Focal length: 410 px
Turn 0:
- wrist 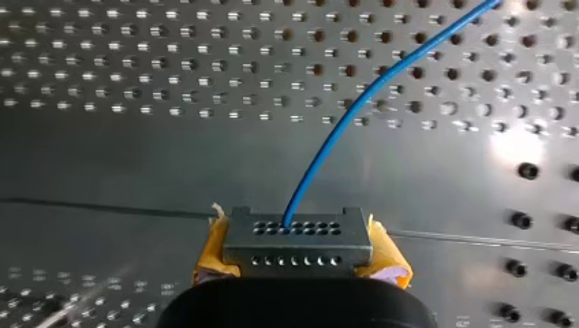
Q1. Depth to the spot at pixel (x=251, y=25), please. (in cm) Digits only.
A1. 25.4

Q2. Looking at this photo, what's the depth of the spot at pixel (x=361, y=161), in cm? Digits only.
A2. 25.9

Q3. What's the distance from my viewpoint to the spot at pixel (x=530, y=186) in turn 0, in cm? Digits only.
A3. 24.7

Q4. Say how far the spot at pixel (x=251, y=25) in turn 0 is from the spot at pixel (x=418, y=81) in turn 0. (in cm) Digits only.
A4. 10.7

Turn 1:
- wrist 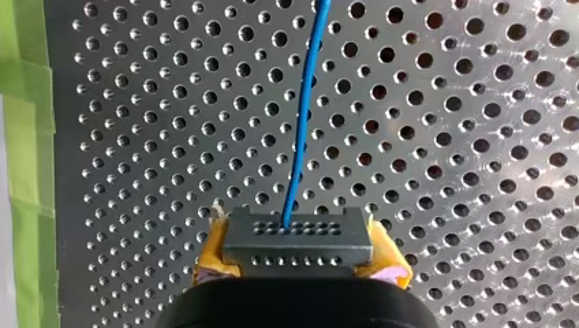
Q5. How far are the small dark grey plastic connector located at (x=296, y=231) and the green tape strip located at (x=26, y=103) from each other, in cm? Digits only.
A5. 26.0

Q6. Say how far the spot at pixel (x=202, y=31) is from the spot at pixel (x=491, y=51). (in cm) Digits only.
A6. 15.9

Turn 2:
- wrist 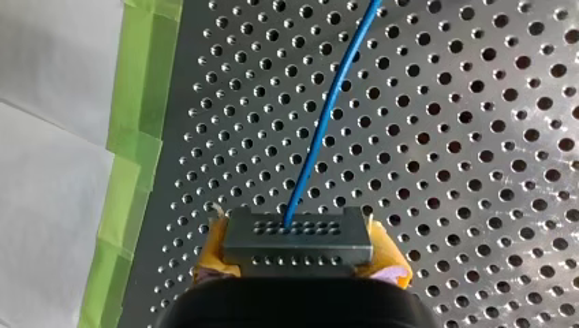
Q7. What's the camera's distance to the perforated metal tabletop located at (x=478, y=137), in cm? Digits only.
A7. 26.6

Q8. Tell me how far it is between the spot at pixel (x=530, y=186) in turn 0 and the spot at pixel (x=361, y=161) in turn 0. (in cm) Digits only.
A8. 10.1

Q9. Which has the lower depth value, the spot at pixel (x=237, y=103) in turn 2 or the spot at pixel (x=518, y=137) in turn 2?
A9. spot at pixel (x=518, y=137) in turn 2

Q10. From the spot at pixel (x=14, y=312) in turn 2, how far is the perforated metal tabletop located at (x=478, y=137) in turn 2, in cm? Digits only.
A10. 48.4

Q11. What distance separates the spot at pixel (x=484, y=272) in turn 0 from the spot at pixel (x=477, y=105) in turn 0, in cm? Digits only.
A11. 10.4

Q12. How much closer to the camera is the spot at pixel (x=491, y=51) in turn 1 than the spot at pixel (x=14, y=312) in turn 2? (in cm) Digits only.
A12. 22.6

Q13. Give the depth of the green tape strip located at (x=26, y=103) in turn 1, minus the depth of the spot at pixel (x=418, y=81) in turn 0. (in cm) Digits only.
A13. 4.1

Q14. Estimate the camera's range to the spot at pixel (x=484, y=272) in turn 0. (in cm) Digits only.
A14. 25.9

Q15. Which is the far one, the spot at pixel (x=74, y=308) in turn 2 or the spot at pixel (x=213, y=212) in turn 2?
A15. spot at pixel (x=74, y=308) in turn 2

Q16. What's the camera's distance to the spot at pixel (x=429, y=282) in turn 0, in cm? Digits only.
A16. 26.5

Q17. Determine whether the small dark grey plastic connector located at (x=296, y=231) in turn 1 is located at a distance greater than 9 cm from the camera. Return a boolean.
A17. True

